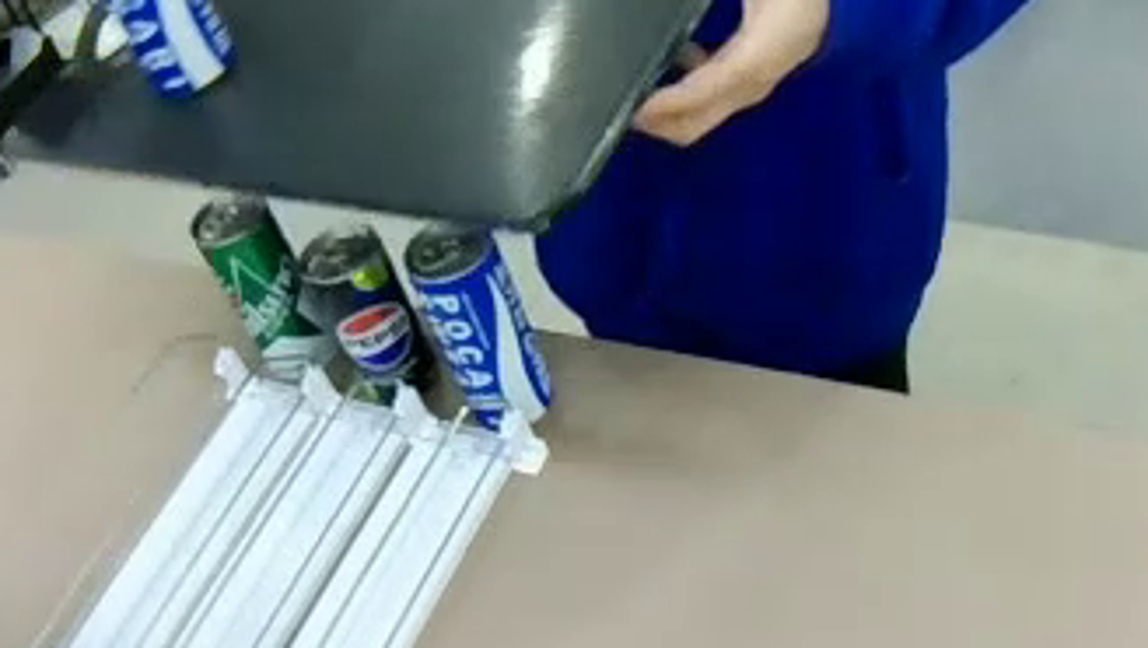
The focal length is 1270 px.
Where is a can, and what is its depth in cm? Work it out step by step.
Location: (460, 271)
Edges: (438, 341), (521, 304)
Span in the image = sqrt((521 - 438)^2 + (341 - 304)^2) = 91 px
Actual span ≈ 5.1 cm
Distance = focal length * actual span / span in the image = 1270 * 5.1 / 91 = 71.2 cm
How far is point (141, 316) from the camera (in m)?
0.912
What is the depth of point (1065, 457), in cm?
66.3
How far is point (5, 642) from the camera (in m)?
0.733
